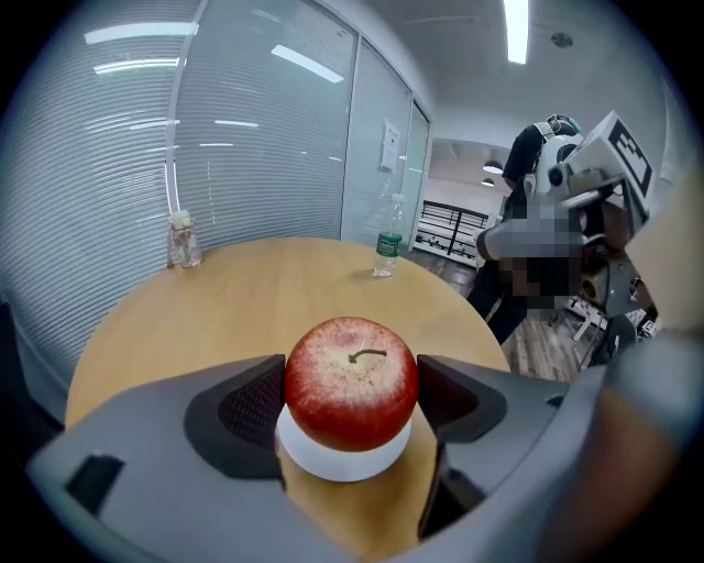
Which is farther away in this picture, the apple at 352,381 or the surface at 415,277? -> the surface at 415,277
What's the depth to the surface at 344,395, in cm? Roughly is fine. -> 6 centimeters
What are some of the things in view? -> An apple, a round-edged table, clear bottles, glass panels, ceiling lights and gripper jaws
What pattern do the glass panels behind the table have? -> They have thin horizontal lines, like closed blinds.
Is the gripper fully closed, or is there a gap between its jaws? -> There's a gap; it's partly open
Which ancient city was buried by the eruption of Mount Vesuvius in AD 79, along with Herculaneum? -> Pompeii
